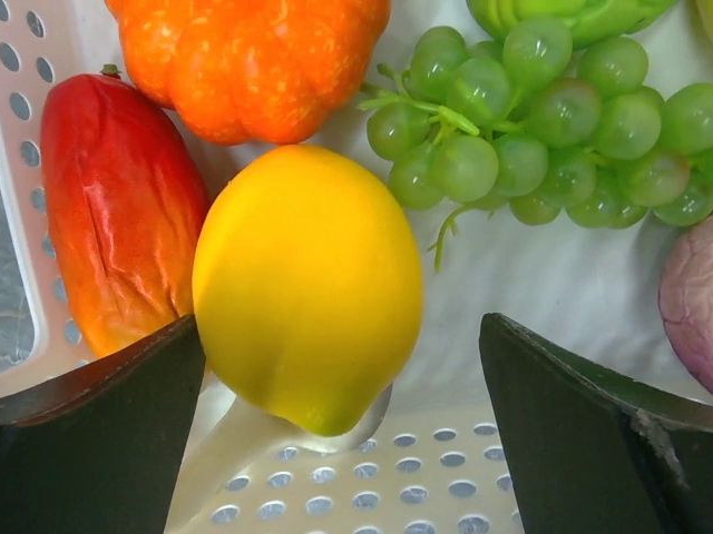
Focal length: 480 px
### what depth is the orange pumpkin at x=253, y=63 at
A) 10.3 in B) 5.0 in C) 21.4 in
B

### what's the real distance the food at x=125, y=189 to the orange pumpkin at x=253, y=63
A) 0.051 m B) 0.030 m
A

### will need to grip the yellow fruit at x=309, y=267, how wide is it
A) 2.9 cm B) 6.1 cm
B

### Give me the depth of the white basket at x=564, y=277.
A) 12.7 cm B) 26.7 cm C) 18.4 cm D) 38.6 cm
C

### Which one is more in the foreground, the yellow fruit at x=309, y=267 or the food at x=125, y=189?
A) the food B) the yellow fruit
B

